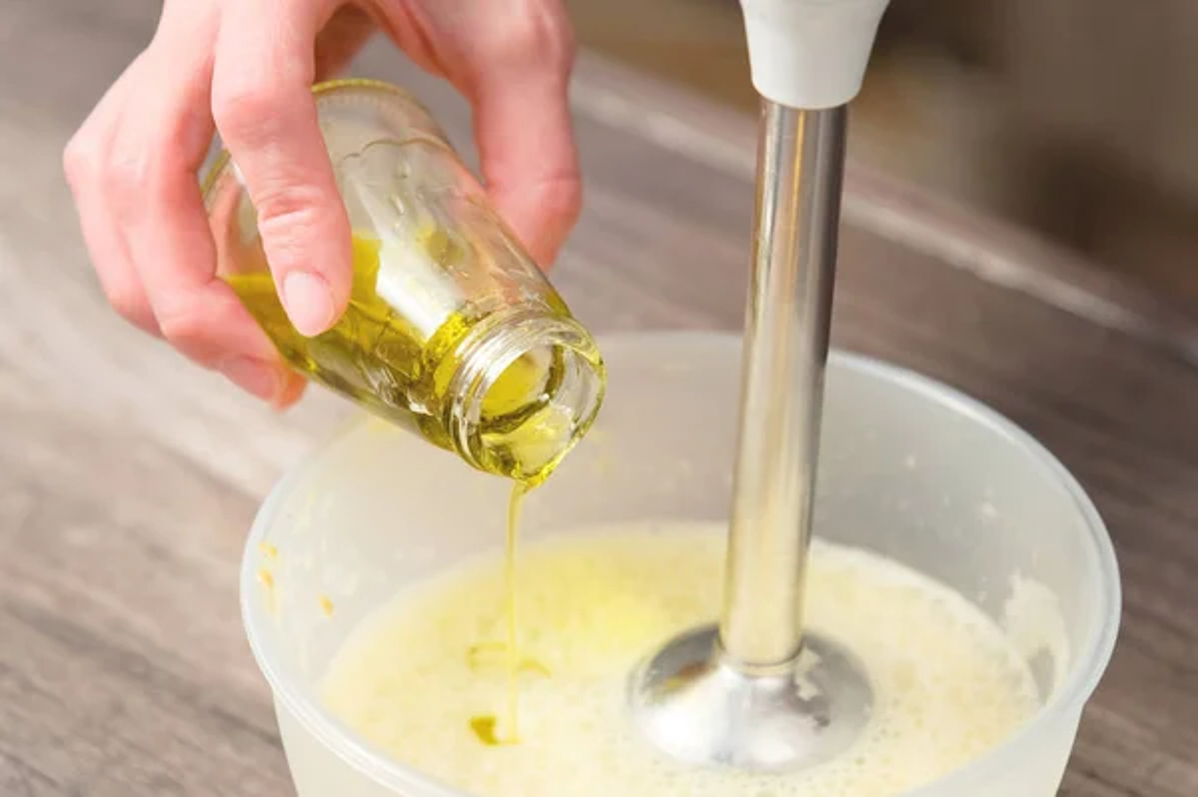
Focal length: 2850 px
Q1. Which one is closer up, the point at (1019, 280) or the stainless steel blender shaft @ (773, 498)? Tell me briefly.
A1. The stainless steel blender shaft @ (773, 498) is in front.

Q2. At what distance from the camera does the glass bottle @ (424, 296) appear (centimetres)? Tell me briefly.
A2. Around 70cm.

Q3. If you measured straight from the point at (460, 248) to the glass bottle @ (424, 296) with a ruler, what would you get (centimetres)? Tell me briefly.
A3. Around 2cm, point to point.

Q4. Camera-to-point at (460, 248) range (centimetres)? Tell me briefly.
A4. About 71cm from the camera.

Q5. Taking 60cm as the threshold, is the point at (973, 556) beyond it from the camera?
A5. yes

